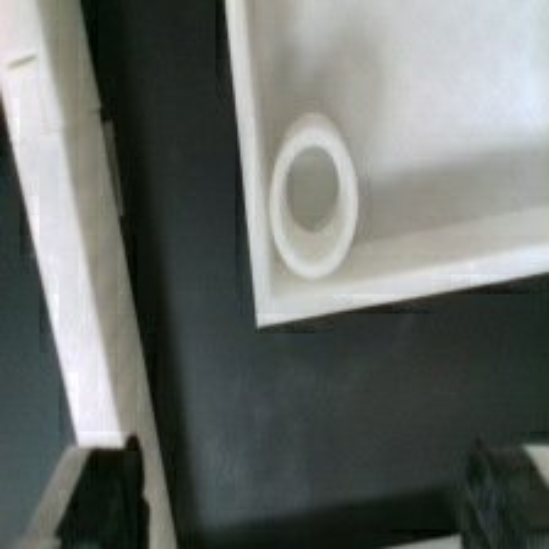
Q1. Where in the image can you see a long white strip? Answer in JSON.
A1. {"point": [62, 270]}

